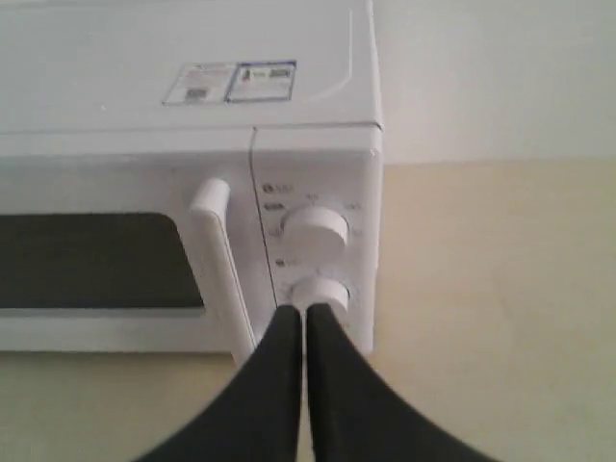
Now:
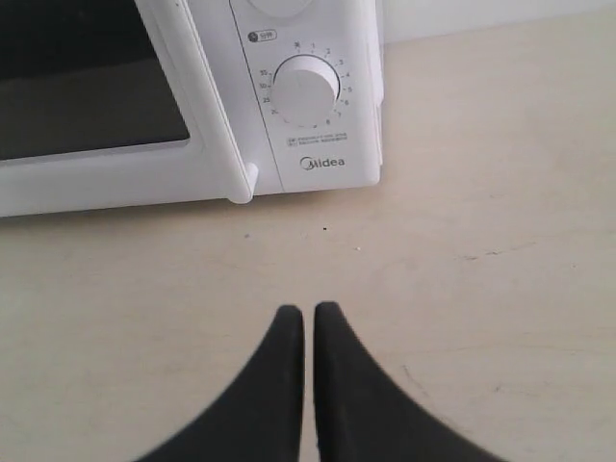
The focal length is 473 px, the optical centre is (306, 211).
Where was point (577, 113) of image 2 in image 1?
[535, 276]
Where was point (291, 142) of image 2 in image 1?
hidden
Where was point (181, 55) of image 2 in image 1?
[219, 285]
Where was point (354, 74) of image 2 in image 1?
[363, 286]
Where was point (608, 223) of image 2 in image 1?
[561, 410]
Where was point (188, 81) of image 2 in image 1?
[221, 300]
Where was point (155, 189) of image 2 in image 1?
[164, 341]
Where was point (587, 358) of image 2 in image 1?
out of view
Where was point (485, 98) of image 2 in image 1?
[458, 245]
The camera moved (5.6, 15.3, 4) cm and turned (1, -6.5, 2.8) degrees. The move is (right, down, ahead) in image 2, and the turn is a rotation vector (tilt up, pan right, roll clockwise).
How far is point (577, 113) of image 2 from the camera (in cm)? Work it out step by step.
Same point in image 1: (535, 276)
Lens distortion: small
Corrected for the turn = (535, 276) rotated by (-1, 6.5, -2.8) degrees = (609, 276)
Disparity in y = 276 - 113 = 163 px
Pixels from centre = 276 - 211 = 65 px
Depth = (focal length · move down - pixels from centre · move ahead) / disparity = (473 · 15.3 - 65 · 4) / 163 = (7236.9 - 260) / 163 = 6976.9 / 163 = 42.8 cm
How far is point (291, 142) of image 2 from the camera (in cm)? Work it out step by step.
Same point in image 1: hidden, so can't triangulate
Depth by eye ≈ 36.2 cm
